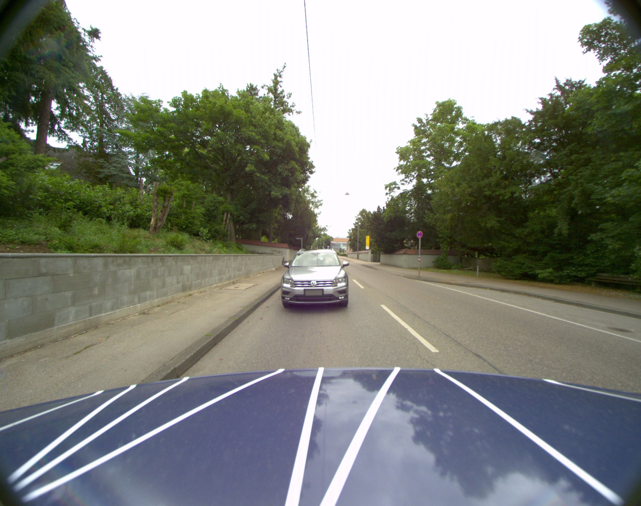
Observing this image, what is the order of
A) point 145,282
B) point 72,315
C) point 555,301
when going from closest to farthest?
point 72,315
point 145,282
point 555,301

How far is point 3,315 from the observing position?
2.75 metres

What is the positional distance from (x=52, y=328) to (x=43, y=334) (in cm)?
11

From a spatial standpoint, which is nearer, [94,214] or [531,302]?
[94,214]

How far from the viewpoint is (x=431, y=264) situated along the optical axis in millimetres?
23550

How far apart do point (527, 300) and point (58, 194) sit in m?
15.7

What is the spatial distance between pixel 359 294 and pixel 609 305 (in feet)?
27.0

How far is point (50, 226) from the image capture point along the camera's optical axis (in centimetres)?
528

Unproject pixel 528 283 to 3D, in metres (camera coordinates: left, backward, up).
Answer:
(-11.70, -12.75, -1.56)

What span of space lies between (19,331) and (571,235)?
61.5 feet

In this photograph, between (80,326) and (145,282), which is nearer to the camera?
(80,326)

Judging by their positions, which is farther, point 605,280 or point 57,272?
point 605,280

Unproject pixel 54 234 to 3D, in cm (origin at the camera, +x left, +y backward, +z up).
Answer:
(624, -525, 49)

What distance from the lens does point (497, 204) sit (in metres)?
14.0

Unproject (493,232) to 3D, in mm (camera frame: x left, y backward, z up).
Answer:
(-12205, -16013, 1616)

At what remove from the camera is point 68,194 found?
252 inches

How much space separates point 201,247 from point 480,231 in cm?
1815

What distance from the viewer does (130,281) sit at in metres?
4.59

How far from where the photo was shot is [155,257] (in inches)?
279

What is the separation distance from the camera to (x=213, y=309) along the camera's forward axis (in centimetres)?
592

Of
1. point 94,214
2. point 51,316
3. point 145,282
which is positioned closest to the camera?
point 51,316

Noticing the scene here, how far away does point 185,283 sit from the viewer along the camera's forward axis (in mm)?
6471

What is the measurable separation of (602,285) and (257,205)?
2152 cm
